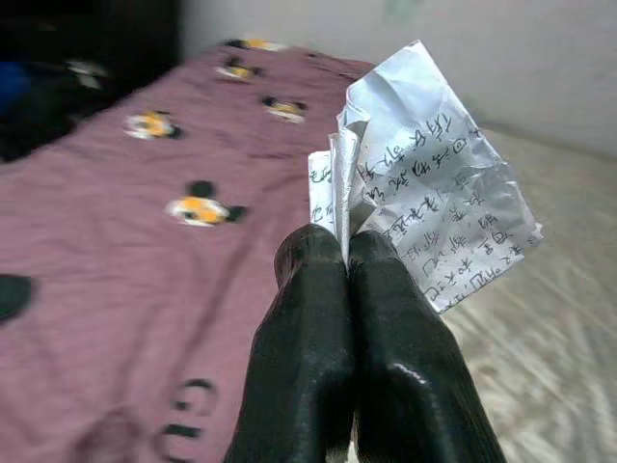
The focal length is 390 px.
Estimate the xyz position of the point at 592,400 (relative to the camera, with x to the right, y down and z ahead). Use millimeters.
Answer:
(373, 222, 516)

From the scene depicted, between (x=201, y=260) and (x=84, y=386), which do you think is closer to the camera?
(x=84, y=386)

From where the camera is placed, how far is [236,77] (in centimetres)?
109.4

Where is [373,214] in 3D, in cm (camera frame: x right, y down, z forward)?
(1.9, -0.4, 11.5)

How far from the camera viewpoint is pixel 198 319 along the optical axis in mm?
486

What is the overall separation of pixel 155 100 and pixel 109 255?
1.710ft

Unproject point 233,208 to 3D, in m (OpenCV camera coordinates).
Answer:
(-0.128, -0.037, 0.686)

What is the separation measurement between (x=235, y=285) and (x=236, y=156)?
357mm

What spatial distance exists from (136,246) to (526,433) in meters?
0.568

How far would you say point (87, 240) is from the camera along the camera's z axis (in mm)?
578

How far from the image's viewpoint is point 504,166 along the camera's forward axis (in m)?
0.114

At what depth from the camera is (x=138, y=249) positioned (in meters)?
0.577

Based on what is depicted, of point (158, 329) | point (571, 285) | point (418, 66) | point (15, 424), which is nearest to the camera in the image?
point (418, 66)

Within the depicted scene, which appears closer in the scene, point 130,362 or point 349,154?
point 349,154

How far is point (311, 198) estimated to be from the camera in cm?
11.1

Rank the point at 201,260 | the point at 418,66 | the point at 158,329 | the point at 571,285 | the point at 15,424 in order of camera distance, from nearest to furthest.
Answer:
the point at 418,66 → the point at 15,424 → the point at 158,329 → the point at 201,260 → the point at 571,285

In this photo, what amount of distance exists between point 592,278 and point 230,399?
0.681 metres

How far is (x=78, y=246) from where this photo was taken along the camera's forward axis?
56.7cm

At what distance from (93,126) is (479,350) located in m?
0.853

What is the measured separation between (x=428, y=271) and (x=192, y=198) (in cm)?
62.2

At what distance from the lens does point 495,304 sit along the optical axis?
2.059 ft

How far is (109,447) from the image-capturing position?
0.329 m

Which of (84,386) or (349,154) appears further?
(84,386)
